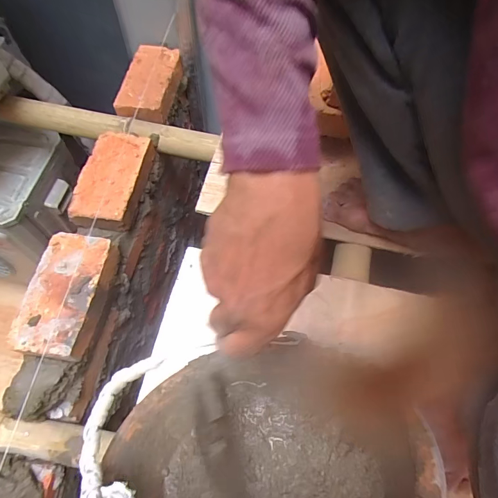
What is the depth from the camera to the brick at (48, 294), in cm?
58.3
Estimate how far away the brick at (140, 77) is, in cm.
75.0
